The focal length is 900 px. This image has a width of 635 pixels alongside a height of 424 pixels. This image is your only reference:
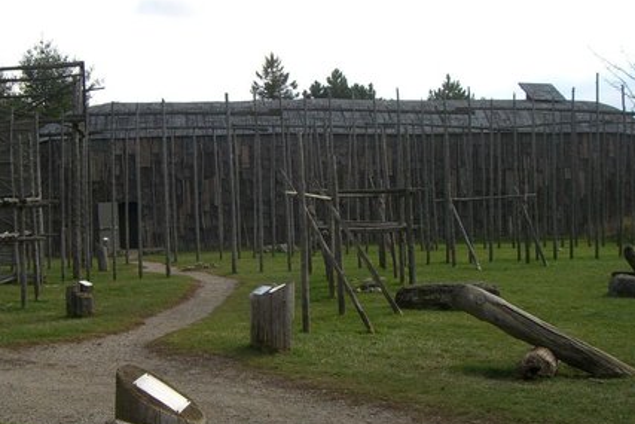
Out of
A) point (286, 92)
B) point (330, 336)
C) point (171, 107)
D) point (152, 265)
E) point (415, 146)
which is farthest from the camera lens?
point (286, 92)

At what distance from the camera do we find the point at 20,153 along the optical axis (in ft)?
77.0

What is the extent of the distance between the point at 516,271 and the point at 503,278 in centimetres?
213

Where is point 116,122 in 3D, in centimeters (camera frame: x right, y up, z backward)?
(-855, 380, -3804)

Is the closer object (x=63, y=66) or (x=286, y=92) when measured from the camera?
(x=63, y=66)

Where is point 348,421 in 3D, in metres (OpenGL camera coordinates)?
(0.29, -1.98, -8.55)

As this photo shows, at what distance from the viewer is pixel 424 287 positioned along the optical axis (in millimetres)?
15604

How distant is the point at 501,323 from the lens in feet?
36.4

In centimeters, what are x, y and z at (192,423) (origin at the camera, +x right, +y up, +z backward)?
(-66, -111, -471)

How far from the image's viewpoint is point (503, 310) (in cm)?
1107

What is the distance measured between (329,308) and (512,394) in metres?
7.44

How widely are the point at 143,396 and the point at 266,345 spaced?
24.2 feet

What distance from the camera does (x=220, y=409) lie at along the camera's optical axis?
9077mm

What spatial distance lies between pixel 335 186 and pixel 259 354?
4.16 m

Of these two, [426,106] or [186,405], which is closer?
[186,405]

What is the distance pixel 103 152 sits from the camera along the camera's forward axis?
38373 mm

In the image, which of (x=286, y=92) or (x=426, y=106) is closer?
(x=426, y=106)

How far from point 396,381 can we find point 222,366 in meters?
2.47

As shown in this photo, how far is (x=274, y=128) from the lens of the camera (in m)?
34.2

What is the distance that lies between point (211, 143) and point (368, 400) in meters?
30.6

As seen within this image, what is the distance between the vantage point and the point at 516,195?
23983 mm

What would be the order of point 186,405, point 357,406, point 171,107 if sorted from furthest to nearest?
point 171,107
point 357,406
point 186,405

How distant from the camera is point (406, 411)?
350 inches
